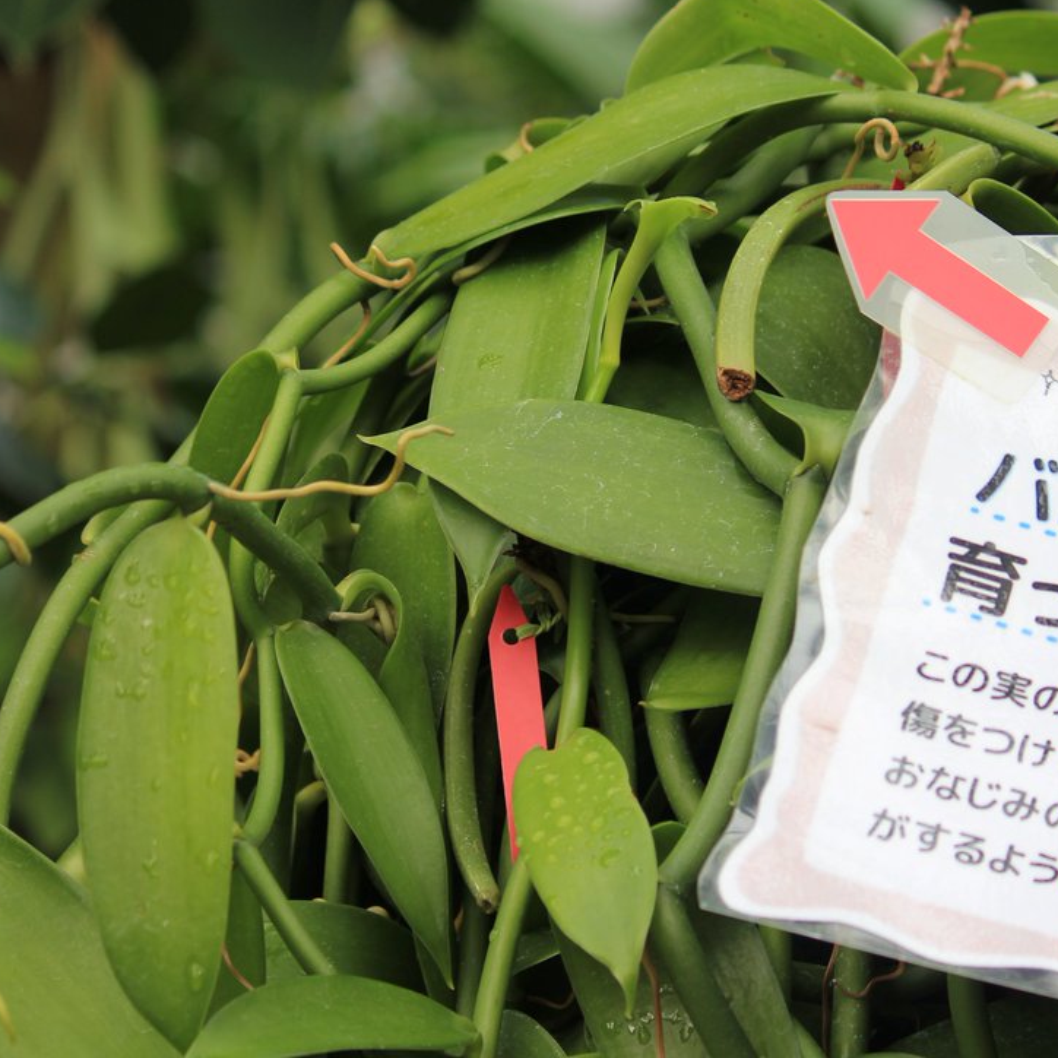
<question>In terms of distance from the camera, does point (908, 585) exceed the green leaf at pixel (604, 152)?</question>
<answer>nope</answer>
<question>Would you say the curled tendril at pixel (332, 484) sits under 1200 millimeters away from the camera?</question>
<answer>yep</answer>
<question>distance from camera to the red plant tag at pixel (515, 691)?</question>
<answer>Looks like 593 millimeters.</answer>
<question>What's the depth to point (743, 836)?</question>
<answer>Estimated at 532 millimeters.</answer>
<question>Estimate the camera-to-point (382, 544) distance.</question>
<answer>It's about 623 millimeters away.</answer>
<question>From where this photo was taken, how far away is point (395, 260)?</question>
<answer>It's roughly 645 millimeters from the lens.</answer>
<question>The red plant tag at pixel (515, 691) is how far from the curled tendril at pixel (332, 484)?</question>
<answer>About 69 millimeters apart.</answer>
